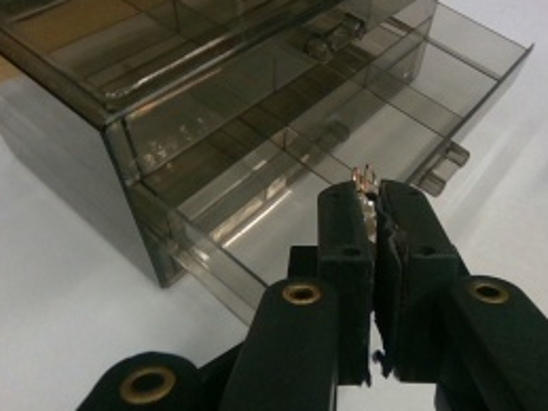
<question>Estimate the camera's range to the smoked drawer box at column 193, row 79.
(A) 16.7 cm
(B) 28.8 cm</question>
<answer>A</answer>
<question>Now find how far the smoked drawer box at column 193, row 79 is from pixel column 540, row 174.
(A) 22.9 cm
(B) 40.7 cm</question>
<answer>A</answer>
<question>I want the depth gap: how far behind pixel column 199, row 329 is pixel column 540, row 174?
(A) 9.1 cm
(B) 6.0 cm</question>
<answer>B</answer>
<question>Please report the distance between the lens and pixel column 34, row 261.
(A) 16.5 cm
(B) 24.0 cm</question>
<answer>B</answer>
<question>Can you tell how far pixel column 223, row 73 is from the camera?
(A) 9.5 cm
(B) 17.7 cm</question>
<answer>B</answer>
